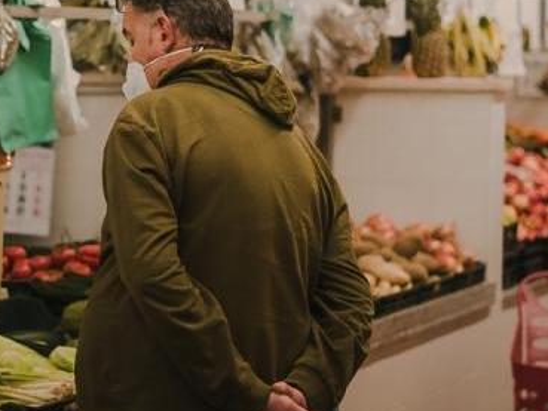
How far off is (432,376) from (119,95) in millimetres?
1553

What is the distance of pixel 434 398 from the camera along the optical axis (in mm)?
6681

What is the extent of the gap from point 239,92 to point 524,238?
15.0 ft

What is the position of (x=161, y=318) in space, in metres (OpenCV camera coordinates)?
(-0.20, 0.20, 3.53)

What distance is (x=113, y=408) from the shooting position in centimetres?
365

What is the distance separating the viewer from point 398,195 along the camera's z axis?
7.45 meters

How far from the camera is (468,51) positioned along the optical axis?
802 cm

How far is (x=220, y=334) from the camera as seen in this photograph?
3.55 meters

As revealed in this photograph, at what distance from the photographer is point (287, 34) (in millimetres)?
6938

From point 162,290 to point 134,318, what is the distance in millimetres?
134

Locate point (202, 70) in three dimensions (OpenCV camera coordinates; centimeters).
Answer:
(-14, -26, 373)

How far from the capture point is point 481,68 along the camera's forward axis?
803 cm

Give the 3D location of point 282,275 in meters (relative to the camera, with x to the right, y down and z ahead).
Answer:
(0.02, 0.13, 3.74)

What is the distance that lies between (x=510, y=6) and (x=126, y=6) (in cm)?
1585

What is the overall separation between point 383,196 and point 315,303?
3.59 metres

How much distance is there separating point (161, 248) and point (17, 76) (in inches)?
90.1

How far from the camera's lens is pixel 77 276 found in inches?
248

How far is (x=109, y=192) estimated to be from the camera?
3.63 meters
